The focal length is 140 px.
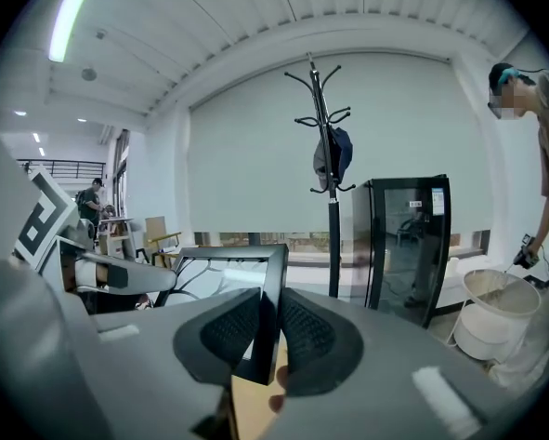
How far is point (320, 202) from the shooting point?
105.4cm

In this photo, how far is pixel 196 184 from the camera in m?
1.493

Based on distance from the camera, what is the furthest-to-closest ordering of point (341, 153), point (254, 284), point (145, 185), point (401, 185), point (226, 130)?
point (145, 185)
point (226, 130)
point (341, 153)
point (401, 185)
point (254, 284)

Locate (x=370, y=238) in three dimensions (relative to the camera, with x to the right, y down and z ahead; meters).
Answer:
(0.388, 0.076, 0.503)

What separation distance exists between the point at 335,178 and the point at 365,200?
164 millimetres

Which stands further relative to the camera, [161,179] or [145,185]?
[145,185]

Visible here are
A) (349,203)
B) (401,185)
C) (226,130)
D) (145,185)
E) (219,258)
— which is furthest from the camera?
(145,185)

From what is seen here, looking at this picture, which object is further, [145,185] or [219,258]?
[145,185]

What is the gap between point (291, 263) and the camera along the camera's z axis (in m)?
1.281

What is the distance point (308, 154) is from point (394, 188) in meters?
0.755

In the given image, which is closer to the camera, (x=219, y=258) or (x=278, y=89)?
(x=219, y=258)

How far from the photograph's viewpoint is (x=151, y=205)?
1.650 meters

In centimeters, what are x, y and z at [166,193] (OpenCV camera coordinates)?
(-133.2, -31.9, 147.2)

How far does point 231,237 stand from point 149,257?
41.17 inches

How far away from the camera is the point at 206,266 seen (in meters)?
0.143

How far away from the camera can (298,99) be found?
99.1 cm

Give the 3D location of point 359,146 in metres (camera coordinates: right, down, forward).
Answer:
(0.632, -0.547, 0.884)

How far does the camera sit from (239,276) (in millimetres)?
126

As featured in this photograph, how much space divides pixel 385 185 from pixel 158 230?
232.5 centimetres

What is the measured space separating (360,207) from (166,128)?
233.7cm

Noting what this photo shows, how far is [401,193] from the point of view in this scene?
0.412 m

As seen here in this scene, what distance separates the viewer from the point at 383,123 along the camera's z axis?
0.782m

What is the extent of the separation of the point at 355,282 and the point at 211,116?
2.073 m
